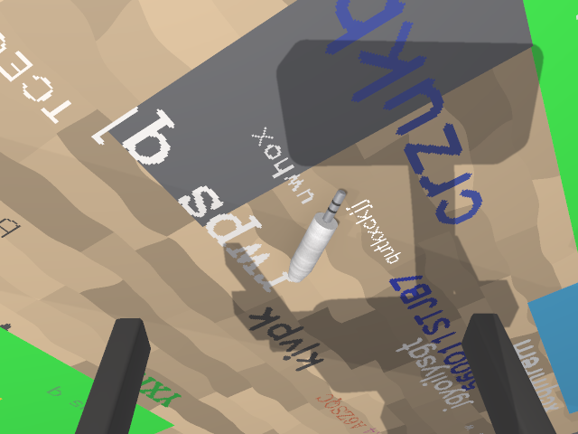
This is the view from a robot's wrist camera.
Estimate, in the real 3D scene, the distance from point <550, 52> to the plug at <314, 240>.

About 99 mm

How far does the plug at <314, 240> lie from the point of view of this shot?

About 171 mm

Is point <442, 165> farther from the camera than point <474, 37>, or is it the other way around?

Point <442, 165>

i need the depth for point <462, 280>

About 209 mm

